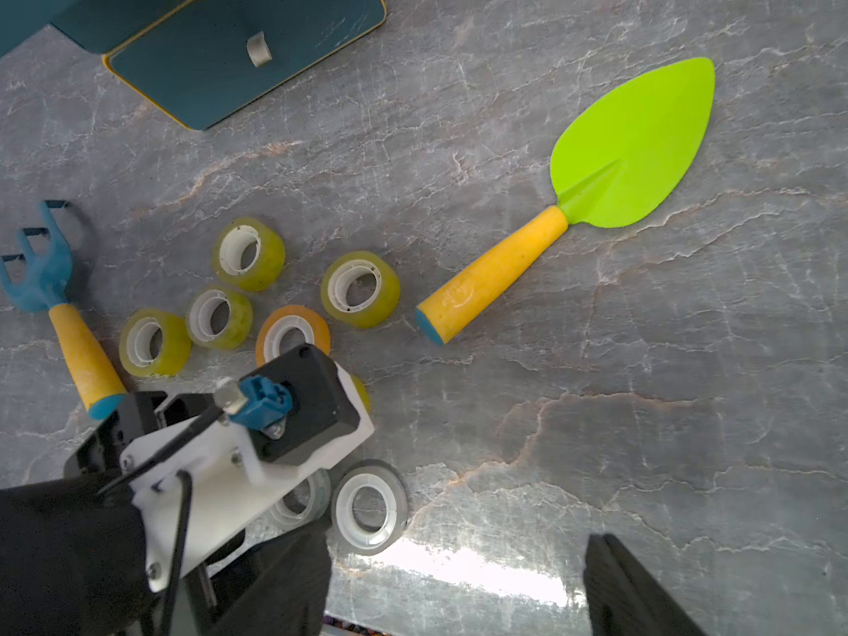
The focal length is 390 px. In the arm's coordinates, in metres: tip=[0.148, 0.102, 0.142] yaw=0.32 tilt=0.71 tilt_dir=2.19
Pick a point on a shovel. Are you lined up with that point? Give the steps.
Shovel: pixel (621, 155)
Going straight down, the gripper lands at: (510, 485)
Error right in the image ≈ 0.070 m
Error up in the image ≈ 0.178 m
Image right, in the arm's axes = (cos(yaw), sin(yaw)) = (cos(0.32), sin(0.32)) = (0.949, 0.315)
Image up, in the arm's axes = (-sin(yaw), cos(yaw)) = (-0.315, 0.949)
Move = error right × image right + error up × image up = 0.070 × (0.949, 0.315) + 0.178 × (-0.315, 0.949) = (0.010, 0.191) m
Target = tip + move = (0.148, 0.102) + (0.010, 0.191) = (0.158, 0.293) m
Length of the move = √(0.010² + 0.191²) = 0.191 m
Lined up (within 0.02 m)? 0.191 ≥ 0.02, so no
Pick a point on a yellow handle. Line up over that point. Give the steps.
Yellow handle: pixel (451, 308)
Going straight down, the gripper lands at: (510, 485)
Error right in the image ≈ -0.025 m
Error up in the image ≈ 0.088 m
Image right, in the arm's axes = (cos(yaw), sin(yaw)) = (cos(0.32), sin(0.32)) = (0.949, 0.315)
Image up, in the arm's axes = (-sin(yaw), cos(yaw)) = (-0.315, 0.949)
Move = error right × image right + error up × image up = -0.025 × (0.949, 0.315) + 0.088 × (-0.315, 0.949) = (-0.051, 0.076) m
Target = tip + move = (0.148, 0.102) + (-0.051, 0.076) = (0.097, 0.178) m
Length of the move = √((-0.051)² + 0.076²) = 0.092 m
Lined up before moving (within 0.02 m)? 0.092 ≥ 0.02, so no
